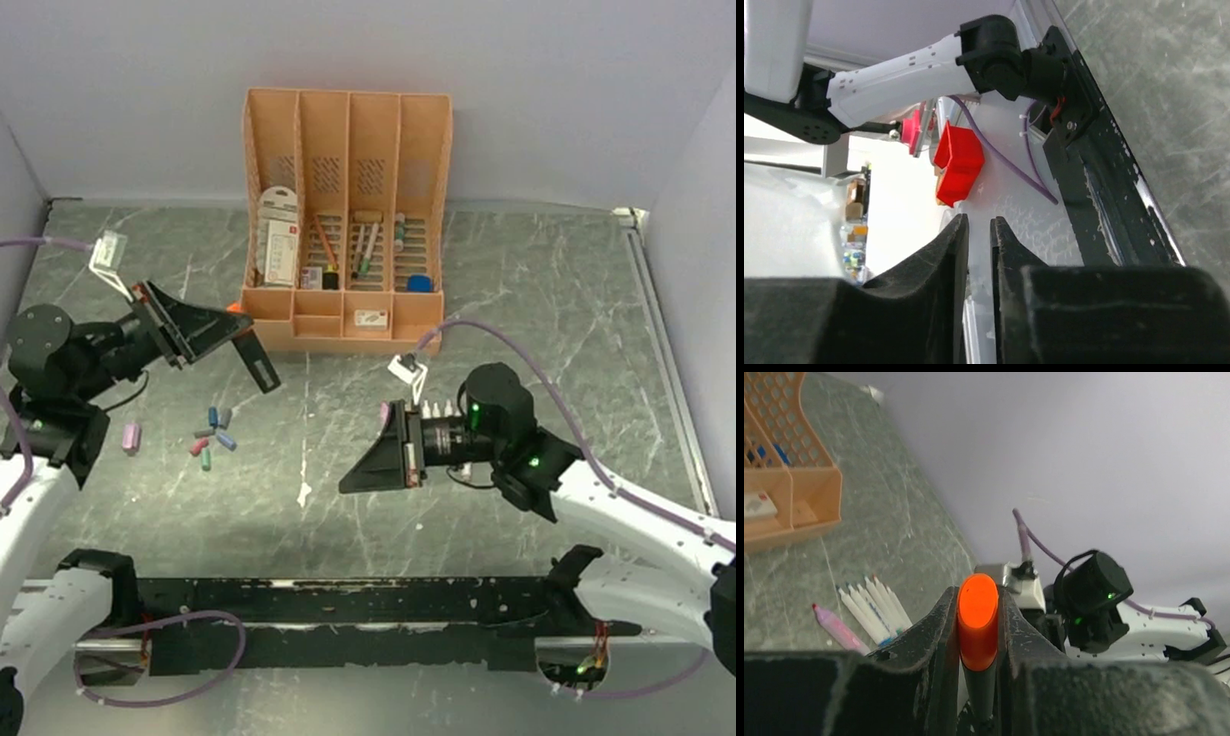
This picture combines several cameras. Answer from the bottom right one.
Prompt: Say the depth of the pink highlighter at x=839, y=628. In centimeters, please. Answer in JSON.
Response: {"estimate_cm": 44.5}

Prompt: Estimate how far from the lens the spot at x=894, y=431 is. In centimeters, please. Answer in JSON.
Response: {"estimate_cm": 85.4}

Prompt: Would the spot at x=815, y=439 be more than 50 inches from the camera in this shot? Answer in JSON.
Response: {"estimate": false}

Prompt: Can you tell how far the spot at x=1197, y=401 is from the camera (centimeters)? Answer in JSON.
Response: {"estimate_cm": 65.8}

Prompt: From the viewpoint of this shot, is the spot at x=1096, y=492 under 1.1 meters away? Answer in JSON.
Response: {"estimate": true}

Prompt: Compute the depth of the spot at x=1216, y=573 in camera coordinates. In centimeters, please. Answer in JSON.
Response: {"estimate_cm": 75.0}

